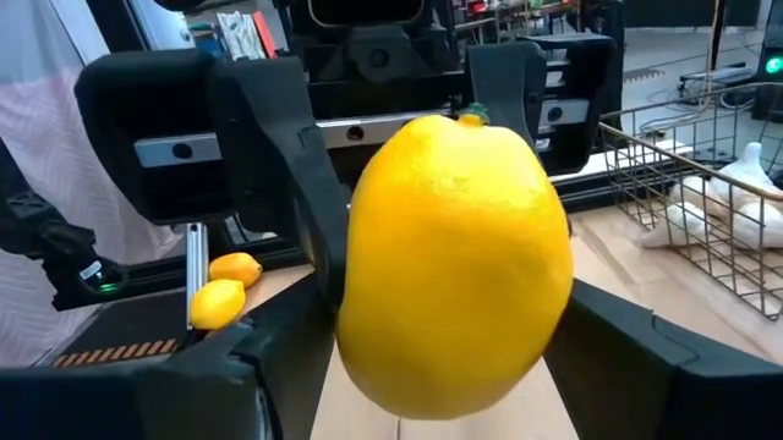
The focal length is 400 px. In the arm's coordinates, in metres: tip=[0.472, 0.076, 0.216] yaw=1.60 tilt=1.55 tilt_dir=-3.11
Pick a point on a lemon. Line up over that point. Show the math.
Lemon: pixel (453, 258)
Spot straight below the gripper: below the image
Offset right in the image ≈ 0.006 m
Offset up in the image ≈ -0.032 m (measured in the arm's xy plane; from this camera angle, the point appears above the landing spot)
Image right, in the arm's axes = (cos(yaw), sin(yaw)) = (cos(1.60), sin(1.60)) = (-0.029, 1.000)
Image up, in the arm's axes = (-sin(yaw), cos(yaw)) = (-1.000, -0.029)
Move = offset right × image right + offset up × image up = 0.006 × (-0.029, 1.000) + (-0.032) × (-1.000, -0.029) = (0.032, 0.007) m
New position = tip + move = (0.472, 0.076) + (0.032, 0.007) = (0.504, 0.083) m
Length of the move = √(0.032² + 0.007²) = 0.033 m
Lined up before the move (within 0.02 m)? 0.033 ≥ 0.02, so no
